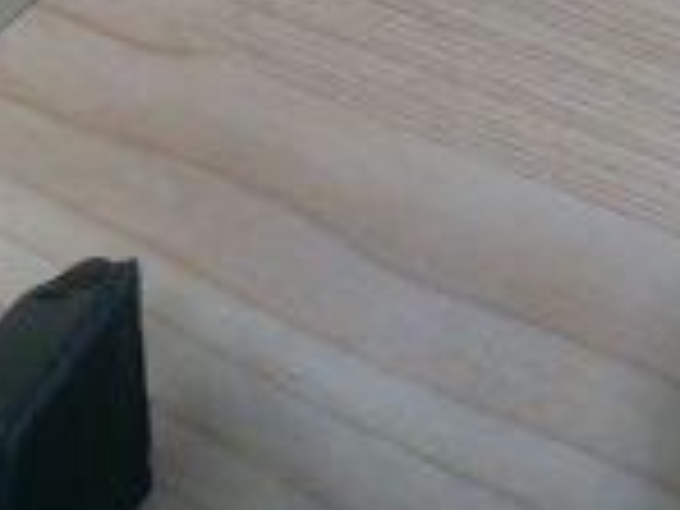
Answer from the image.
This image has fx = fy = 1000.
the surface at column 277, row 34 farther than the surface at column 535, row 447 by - 3.2 centimetres
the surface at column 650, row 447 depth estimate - 10.6 centimetres
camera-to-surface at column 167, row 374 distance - 11.2 centimetres
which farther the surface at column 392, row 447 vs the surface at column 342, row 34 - the surface at column 342, row 34
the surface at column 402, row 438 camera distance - 10.7 centimetres
